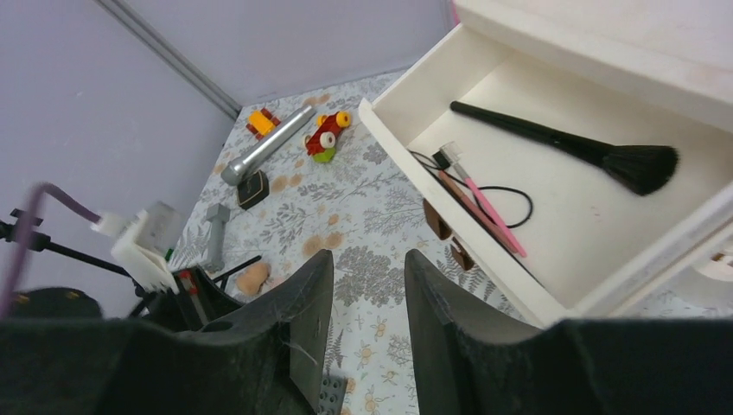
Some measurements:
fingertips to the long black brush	21 centimetres
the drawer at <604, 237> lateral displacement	right by 16 centimetres
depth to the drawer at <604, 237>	25 centimetres
